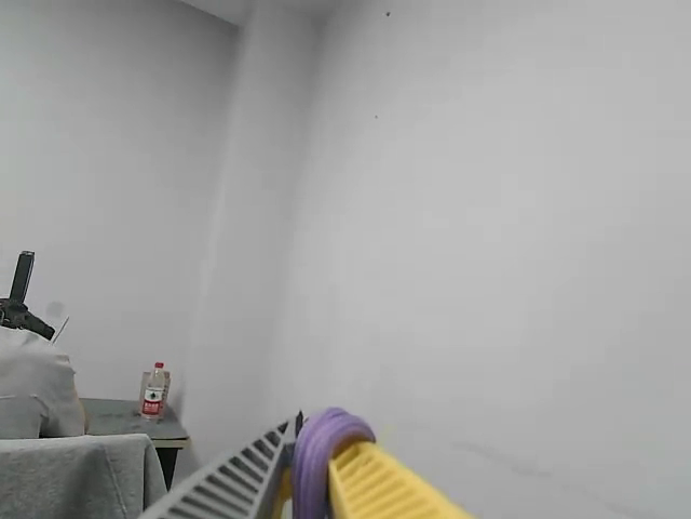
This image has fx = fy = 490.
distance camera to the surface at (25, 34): 1986 millimeters
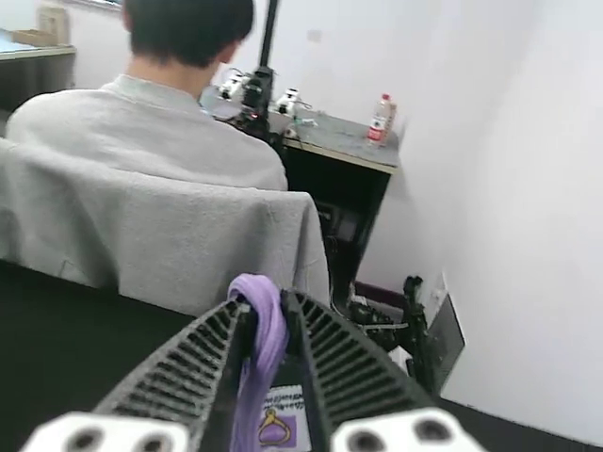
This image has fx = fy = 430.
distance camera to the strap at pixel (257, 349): 132 millimeters
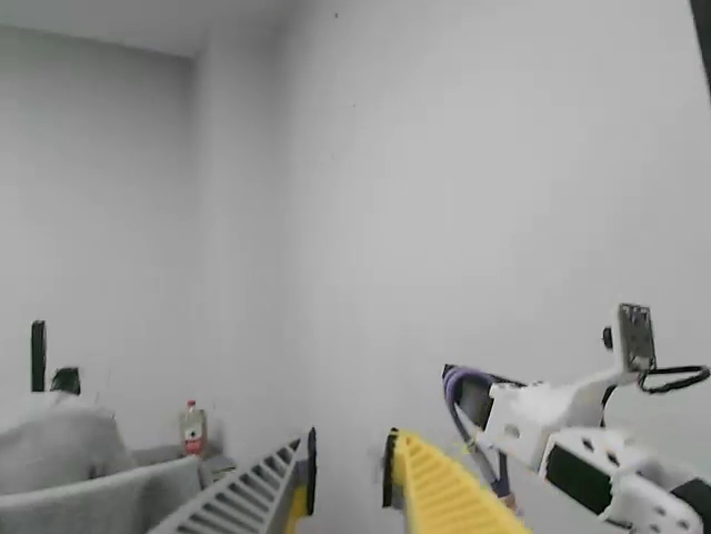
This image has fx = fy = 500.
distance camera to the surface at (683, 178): 799 millimeters
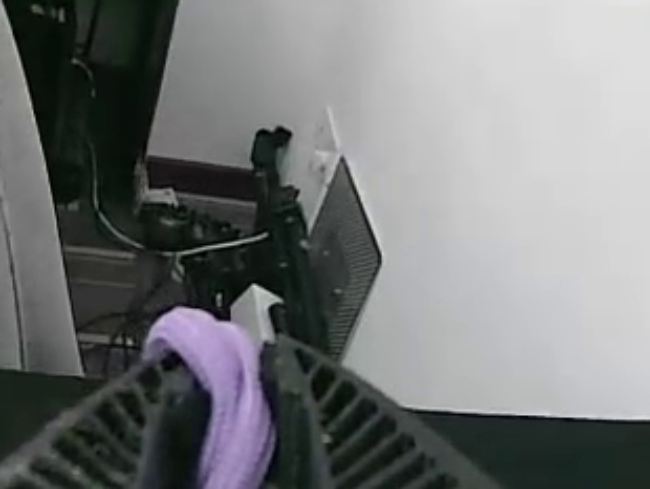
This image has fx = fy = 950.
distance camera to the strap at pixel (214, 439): 125 millimeters
